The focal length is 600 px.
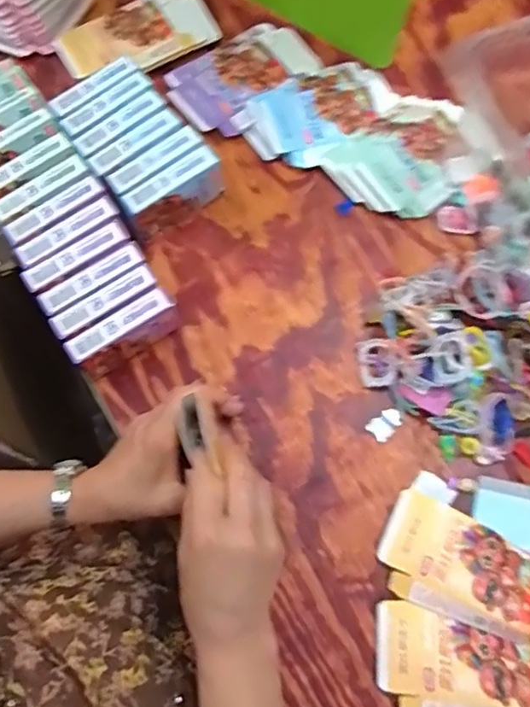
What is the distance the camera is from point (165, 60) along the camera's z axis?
642mm

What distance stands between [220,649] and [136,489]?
0.449 ft

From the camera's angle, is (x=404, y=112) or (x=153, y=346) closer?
(x=153, y=346)

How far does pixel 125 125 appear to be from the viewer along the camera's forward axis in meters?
0.551

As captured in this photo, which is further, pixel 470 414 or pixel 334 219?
pixel 334 219

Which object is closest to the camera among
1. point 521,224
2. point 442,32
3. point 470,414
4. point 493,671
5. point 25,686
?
point 25,686

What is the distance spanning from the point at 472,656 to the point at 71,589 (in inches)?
12.01

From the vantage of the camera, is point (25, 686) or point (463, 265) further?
point (463, 265)

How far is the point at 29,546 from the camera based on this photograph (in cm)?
51.9

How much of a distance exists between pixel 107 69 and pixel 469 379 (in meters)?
0.441

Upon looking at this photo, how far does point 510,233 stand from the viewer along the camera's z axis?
57.9cm

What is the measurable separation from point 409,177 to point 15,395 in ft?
2.357

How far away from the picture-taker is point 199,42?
25.55 inches

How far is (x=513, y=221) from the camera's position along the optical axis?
0.578 meters

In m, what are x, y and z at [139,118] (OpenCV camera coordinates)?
(-0.116, -0.218, 0.552)

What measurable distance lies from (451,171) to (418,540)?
0.356 m

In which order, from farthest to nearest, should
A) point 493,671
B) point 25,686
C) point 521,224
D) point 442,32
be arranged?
point 442,32
point 521,224
point 493,671
point 25,686

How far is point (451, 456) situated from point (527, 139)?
0.329 meters

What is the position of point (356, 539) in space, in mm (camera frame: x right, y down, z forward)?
(77, 156, 515)

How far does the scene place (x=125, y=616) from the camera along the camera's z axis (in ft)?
1.462

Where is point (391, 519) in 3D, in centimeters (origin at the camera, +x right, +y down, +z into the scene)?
(10.6, 13.9, 51.3)

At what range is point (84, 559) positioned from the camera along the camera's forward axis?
493mm

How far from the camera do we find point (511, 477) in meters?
0.530
